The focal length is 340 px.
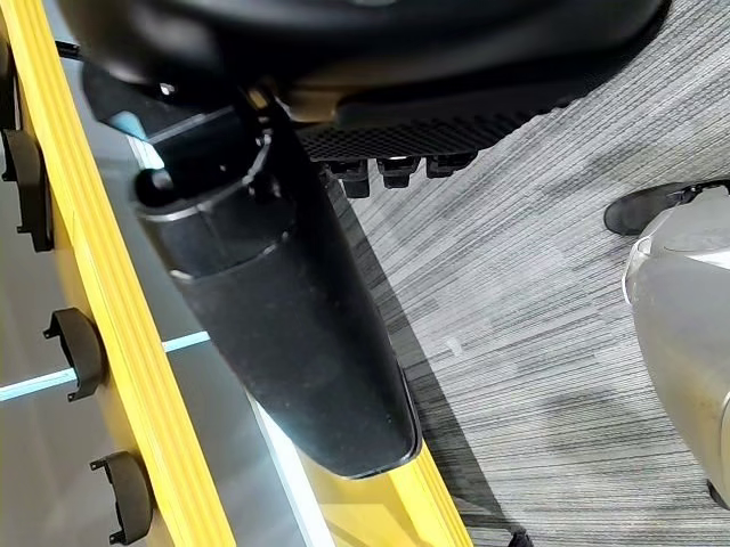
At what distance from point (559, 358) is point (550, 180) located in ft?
1.05

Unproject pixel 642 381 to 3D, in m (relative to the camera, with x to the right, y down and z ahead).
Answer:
(0.455, 0.166, 0.555)

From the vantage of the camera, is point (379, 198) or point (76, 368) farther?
point (379, 198)

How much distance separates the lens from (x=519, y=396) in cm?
69.3

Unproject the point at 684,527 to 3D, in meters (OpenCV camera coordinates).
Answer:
(0.532, 0.410, 0.546)

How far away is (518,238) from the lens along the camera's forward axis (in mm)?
642

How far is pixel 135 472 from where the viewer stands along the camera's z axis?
1.646ft

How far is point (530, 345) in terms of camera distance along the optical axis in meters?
0.66

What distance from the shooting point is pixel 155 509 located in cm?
52.0

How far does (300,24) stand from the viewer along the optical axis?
4.4 cm

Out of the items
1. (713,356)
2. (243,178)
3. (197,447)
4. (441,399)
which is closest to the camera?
(243,178)

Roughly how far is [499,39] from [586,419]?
29.54 inches

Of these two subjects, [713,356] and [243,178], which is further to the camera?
[713,356]

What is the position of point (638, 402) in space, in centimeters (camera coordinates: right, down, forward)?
(45.6, 20.5, 56.4)

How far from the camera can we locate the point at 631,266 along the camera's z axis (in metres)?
0.28

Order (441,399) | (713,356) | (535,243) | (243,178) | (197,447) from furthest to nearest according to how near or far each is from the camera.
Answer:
(441,399) > (535,243) > (197,447) > (713,356) > (243,178)

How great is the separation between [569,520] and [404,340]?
48.5cm

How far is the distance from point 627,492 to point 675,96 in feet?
2.10

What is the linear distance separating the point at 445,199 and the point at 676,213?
0.44 meters

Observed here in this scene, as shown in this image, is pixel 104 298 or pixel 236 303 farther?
pixel 104 298

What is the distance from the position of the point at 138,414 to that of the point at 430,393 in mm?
608

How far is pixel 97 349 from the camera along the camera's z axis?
53.8 cm

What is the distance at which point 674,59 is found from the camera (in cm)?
46.1
